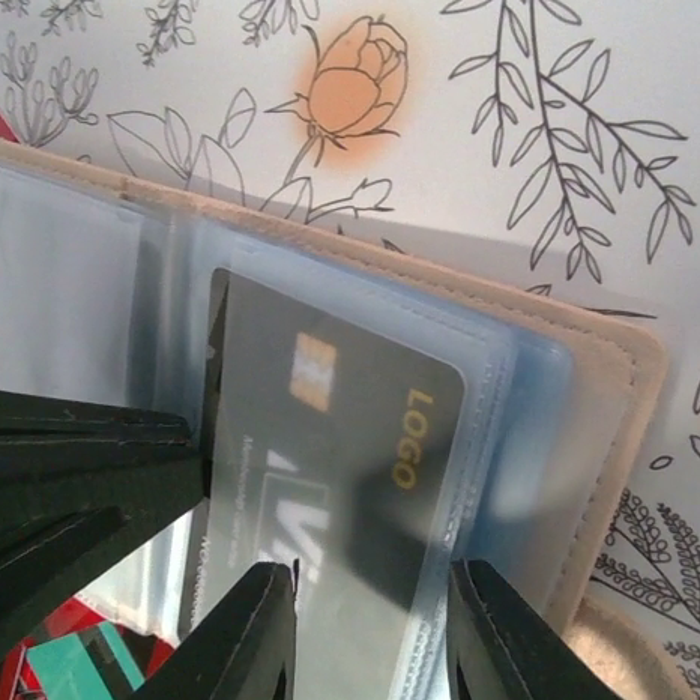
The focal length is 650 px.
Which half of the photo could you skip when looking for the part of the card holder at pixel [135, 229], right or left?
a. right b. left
a
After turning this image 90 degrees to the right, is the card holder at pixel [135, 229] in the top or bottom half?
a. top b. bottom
a
